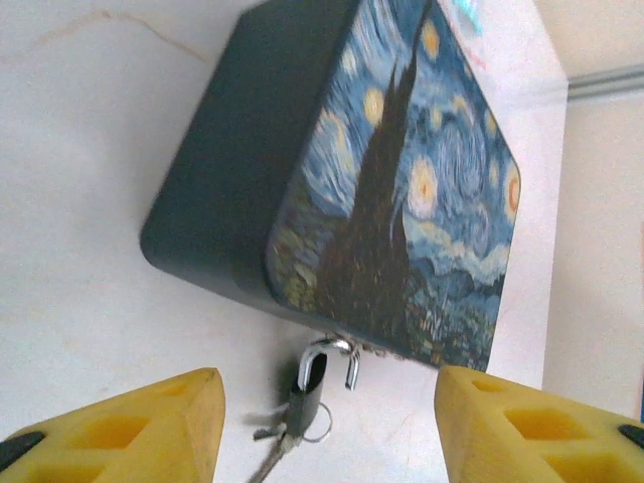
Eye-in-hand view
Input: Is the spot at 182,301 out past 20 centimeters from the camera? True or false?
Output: False.
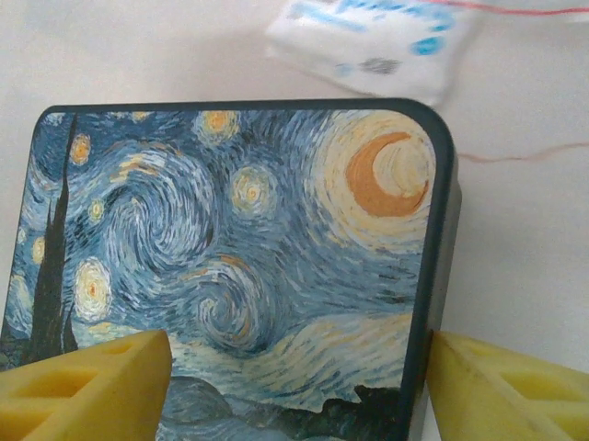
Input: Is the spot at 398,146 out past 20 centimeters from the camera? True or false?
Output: False.
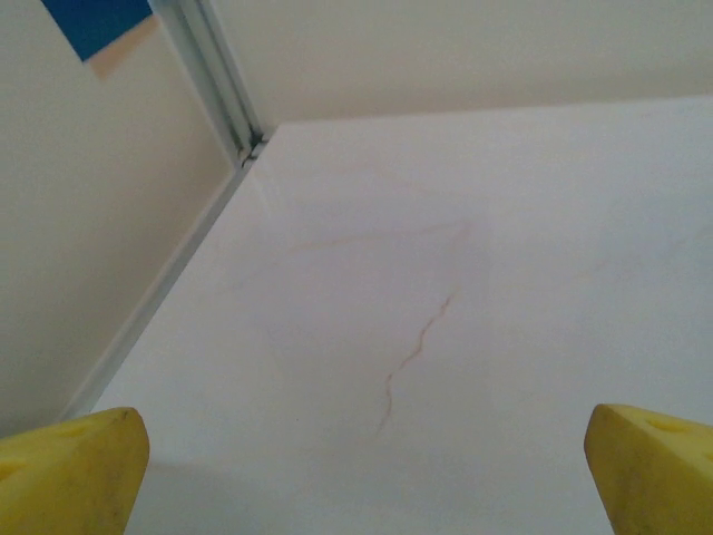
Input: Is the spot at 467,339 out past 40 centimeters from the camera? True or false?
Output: False.
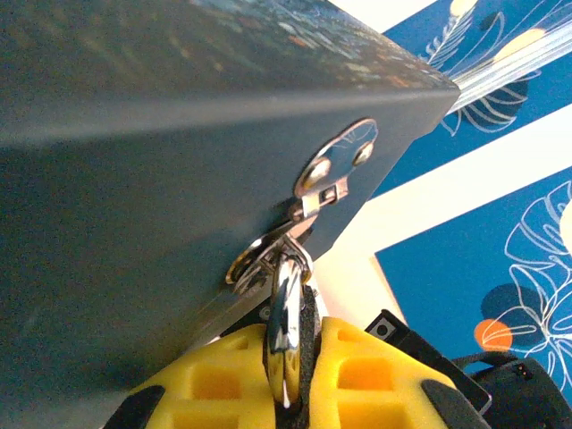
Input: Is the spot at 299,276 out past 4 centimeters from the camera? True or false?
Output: True.
